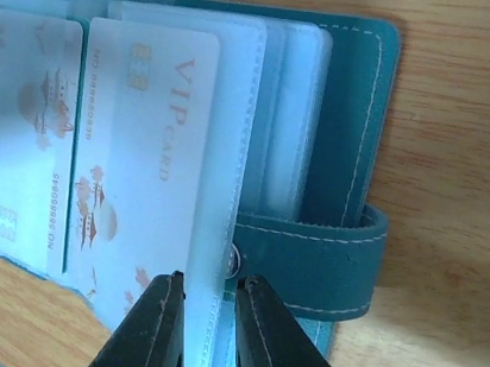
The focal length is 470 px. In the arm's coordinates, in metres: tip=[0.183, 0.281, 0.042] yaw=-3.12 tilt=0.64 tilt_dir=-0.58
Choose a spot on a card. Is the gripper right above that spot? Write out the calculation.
Card: at (17, 61)
Spot straight below the gripper: (232, 282)
Error right in the image ≈ -0.084 m
Error up in the image ≈ 0.051 m
Image right, in the arm's axes = (cos(yaw), sin(yaw)) = (cos(-3.12), sin(-3.12)) = (-1.000, -0.022)
Image up, in the arm's axes = (-sin(yaw), cos(yaw)) = (0.022, -1.000)
Move = error right × image right + error up × image up = -0.084 × (-1.000, -0.022) + 0.051 × (0.022, -1.000) = (0.085, -0.049) m
Target = tip + move = (0.183, 0.281) + (0.085, -0.049) = (0.268, 0.232) m
Distance to move = √(0.085² + (-0.049)²) = 0.098 m
Lined up (within 0.02 m)? 0.098 ≥ 0.02, so no
